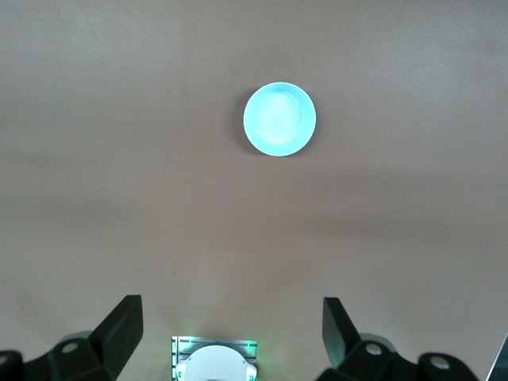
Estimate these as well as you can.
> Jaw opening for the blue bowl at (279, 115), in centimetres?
~12.0 centimetres
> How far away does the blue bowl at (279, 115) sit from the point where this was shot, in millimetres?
~542 millimetres
